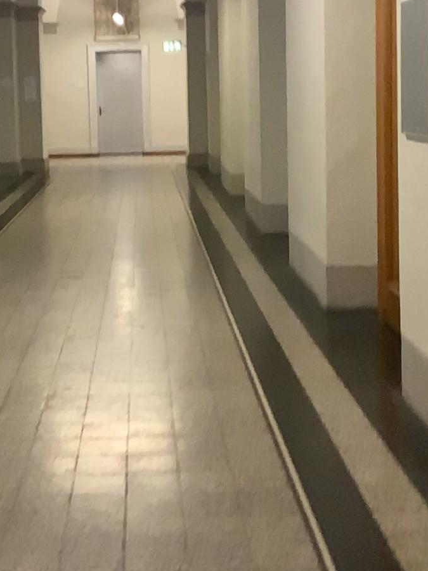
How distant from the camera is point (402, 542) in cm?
338

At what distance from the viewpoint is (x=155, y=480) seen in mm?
3884

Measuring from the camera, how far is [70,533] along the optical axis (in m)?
3.45

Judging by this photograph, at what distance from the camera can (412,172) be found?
461cm

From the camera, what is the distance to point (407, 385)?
16.1 ft

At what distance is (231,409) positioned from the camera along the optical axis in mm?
4656
